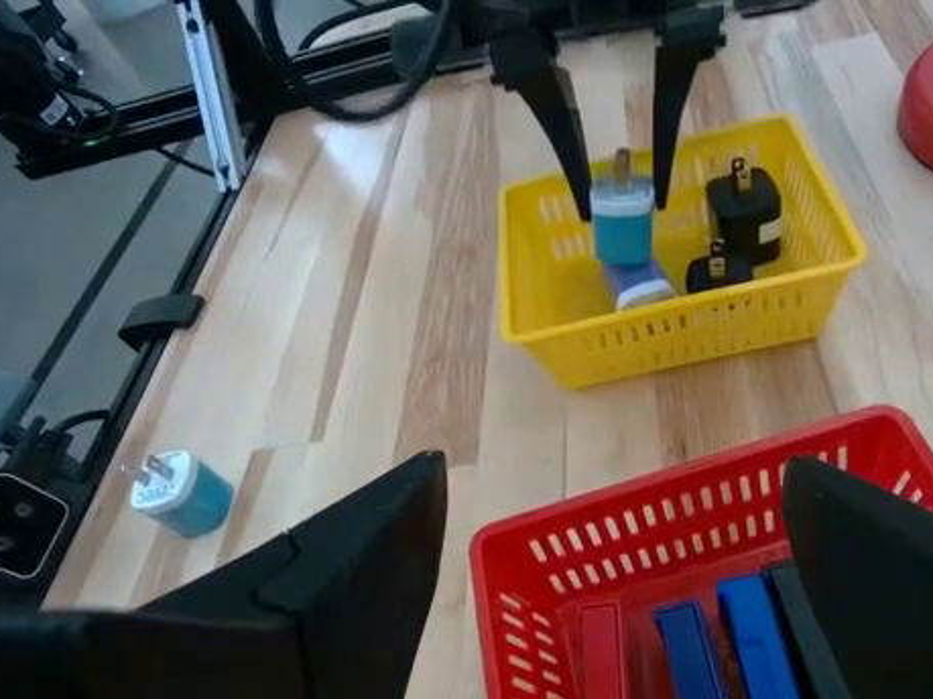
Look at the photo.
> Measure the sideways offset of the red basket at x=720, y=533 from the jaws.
right: 5.1 centimeters
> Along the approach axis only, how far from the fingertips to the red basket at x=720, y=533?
11.4 centimeters
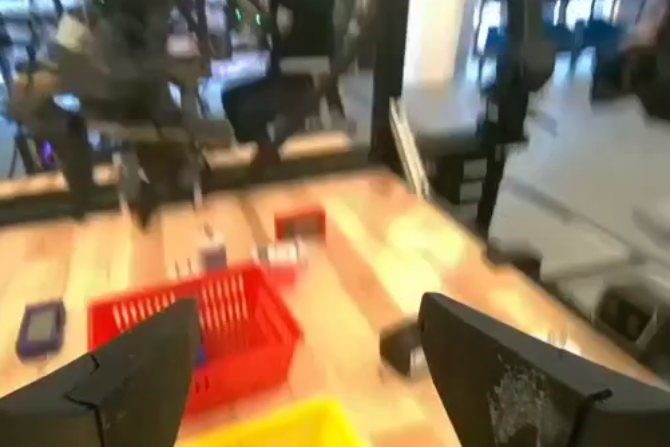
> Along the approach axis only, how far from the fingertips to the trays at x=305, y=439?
11.6 centimeters
